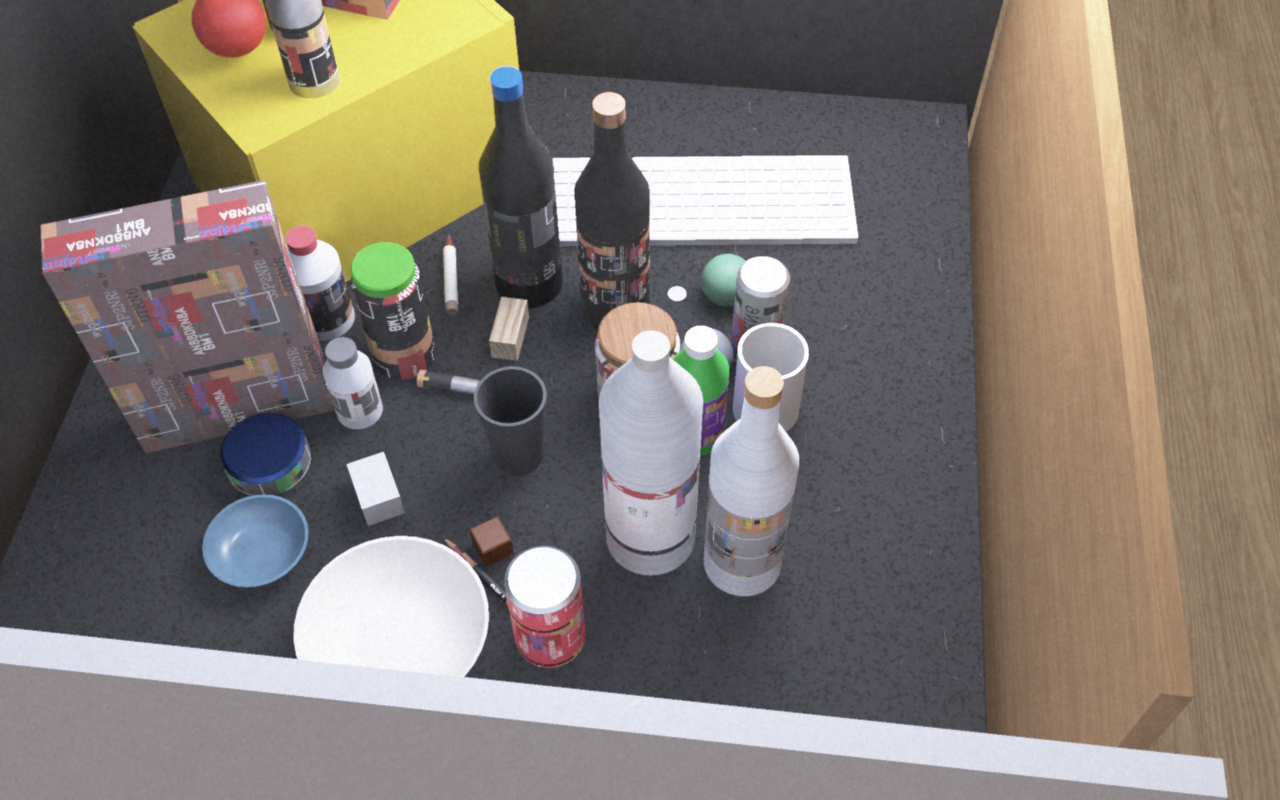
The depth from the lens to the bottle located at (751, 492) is 113 cm.
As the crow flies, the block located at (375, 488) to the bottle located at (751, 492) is 40 cm.
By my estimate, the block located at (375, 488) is 132 cm from the camera.
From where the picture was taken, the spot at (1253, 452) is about 219 cm away.
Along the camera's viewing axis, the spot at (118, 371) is 127 cm out.
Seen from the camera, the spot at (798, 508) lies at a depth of 134 cm.
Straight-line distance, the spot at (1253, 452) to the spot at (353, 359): 155 cm.
